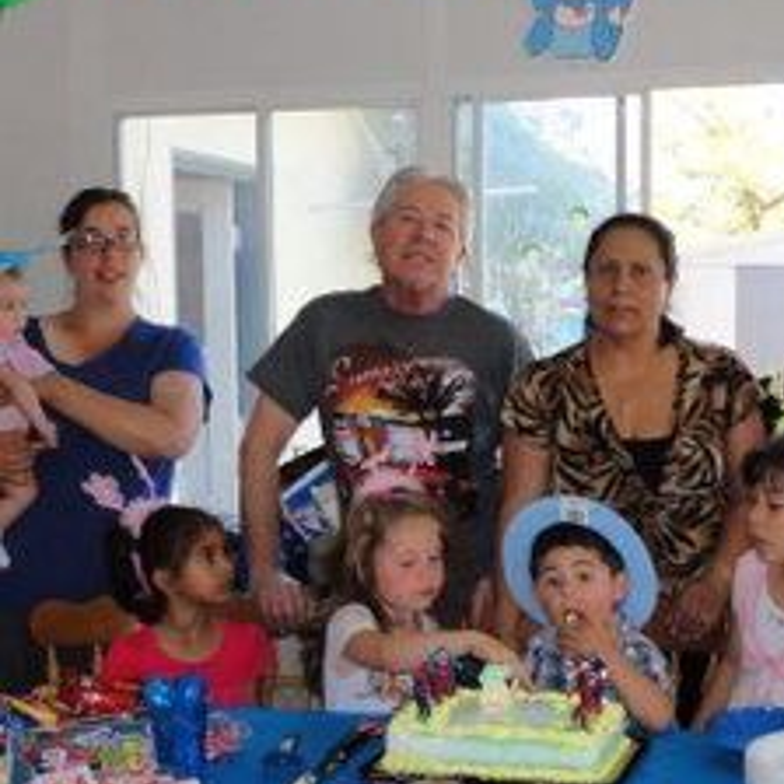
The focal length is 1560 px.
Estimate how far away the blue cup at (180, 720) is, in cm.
185.5
